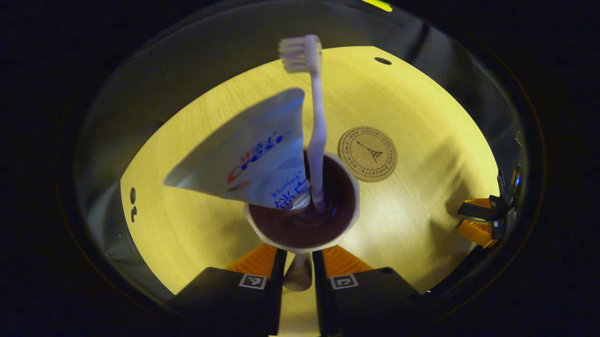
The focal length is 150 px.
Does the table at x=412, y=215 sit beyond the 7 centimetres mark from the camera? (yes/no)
Yes

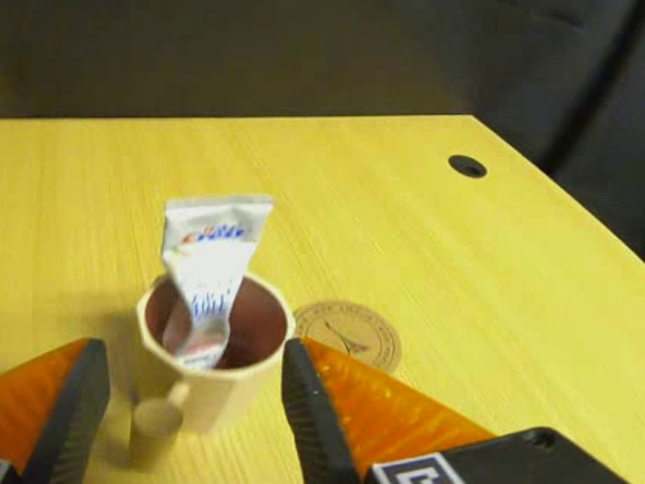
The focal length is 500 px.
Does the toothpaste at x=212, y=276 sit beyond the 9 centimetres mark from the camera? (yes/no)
Yes

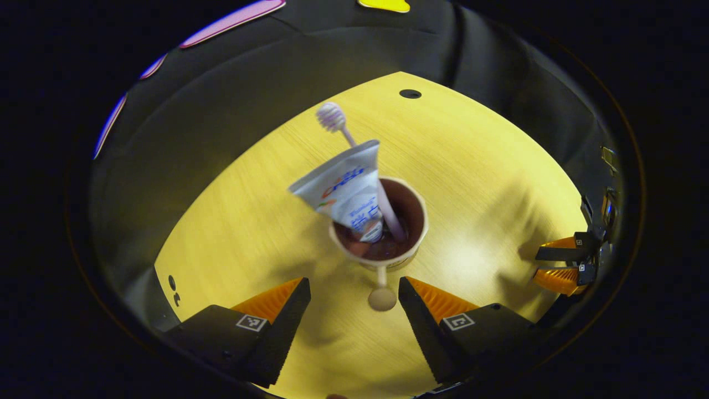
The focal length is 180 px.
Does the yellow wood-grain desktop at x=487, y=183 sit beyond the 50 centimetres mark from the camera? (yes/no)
No

